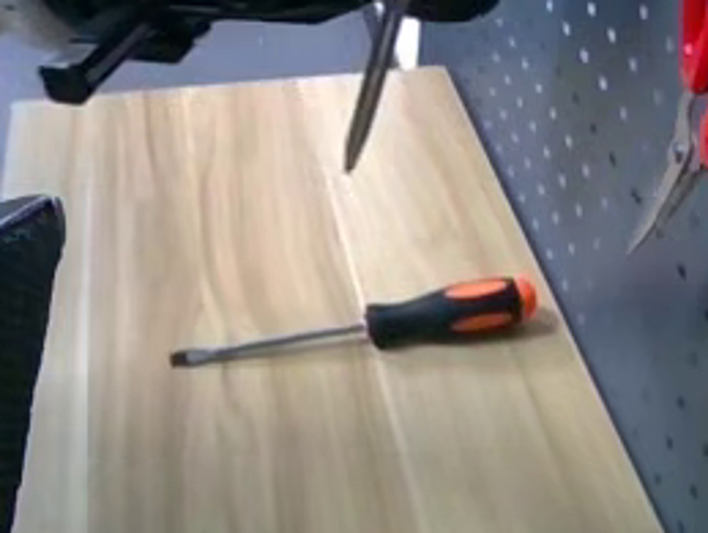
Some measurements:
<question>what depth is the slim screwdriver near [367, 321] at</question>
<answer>529 millimetres</answer>
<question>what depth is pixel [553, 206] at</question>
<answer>556 millimetres</answer>
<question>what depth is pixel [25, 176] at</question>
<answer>616 millimetres</answer>
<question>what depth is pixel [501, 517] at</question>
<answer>449 millimetres</answer>
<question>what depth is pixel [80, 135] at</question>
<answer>649 millimetres</answer>
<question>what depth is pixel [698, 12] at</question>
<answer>307 millimetres</answer>
